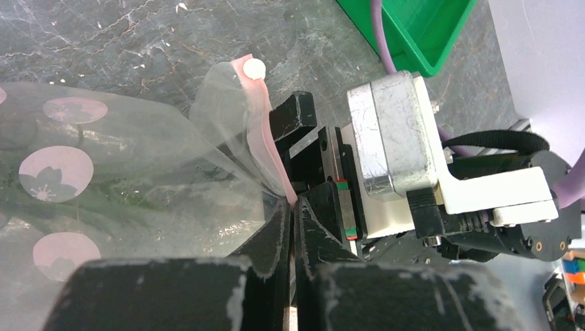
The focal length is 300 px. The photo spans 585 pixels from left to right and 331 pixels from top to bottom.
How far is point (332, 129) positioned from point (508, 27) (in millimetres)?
646

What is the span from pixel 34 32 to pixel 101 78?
0.169 feet

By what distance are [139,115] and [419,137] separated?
24.3 cm

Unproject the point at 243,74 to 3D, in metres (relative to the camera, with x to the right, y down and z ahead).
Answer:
(-0.034, -0.058, 0.188)

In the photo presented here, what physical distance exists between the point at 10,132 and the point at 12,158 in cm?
1.9

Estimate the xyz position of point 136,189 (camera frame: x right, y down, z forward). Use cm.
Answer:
(-13.6, 2.0, 25.1)

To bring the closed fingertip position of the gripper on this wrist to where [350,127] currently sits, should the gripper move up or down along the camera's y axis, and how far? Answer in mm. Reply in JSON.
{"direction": "up", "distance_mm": 40}

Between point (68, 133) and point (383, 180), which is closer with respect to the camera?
point (383, 180)

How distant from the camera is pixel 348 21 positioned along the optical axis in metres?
0.39

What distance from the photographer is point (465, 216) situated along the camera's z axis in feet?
0.33

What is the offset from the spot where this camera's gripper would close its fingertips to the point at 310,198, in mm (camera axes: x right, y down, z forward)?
(9, -1, 12)

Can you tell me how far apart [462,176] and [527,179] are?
7.5 centimetres

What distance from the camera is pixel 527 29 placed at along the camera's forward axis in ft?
1.90

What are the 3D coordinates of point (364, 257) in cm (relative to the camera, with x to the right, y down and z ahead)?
(8.8, 12.0, 39.2)

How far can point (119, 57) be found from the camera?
25.5 cm

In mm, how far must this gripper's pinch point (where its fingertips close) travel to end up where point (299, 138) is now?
38

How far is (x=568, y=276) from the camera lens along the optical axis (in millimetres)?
729

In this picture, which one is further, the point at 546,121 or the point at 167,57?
the point at 546,121

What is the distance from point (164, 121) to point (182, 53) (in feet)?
0.23

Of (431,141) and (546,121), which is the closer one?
(431,141)

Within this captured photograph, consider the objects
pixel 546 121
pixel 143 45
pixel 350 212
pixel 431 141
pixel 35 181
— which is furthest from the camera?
pixel 546 121

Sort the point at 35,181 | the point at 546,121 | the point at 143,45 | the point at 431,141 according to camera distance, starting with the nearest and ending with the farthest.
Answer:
the point at 431,141 < the point at 35,181 < the point at 143,45 < the point at 546,121

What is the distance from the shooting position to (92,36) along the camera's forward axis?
245 mm

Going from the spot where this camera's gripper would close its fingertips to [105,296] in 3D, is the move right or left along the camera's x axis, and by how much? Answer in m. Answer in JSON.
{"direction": "left", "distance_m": 0.018}

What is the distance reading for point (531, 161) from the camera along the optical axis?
0.14 meters

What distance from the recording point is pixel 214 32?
0.976ft

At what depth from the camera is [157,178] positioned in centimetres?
25.8
